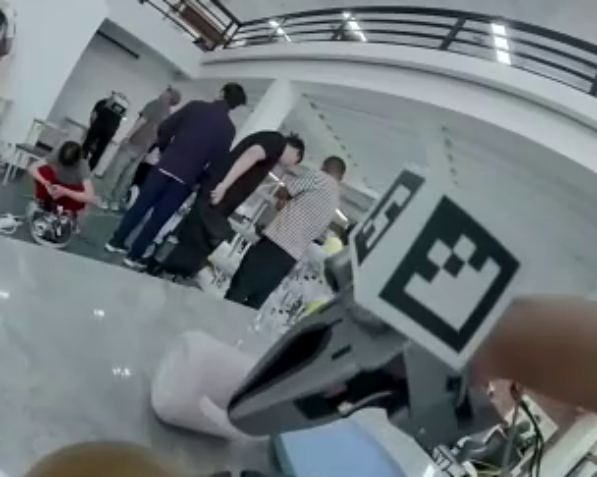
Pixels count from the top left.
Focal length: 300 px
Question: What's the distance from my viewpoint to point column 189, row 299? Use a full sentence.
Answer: The camera is separated from point column 189, row 299 by 0.50 metres.

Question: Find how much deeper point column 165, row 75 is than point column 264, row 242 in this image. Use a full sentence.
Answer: The extra depth of point column 165, row 75 over point column 264, row 242 is 2.74 metres.

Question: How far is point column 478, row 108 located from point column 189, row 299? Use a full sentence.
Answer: The real-world distance between point column 478, row 108 and point column 189, row 299 is approximately 2.28 metres.

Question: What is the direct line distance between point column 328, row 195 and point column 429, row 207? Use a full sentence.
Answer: The distance of point column 328, row 195 from point column 429, row 207 is about 2.05 metres.

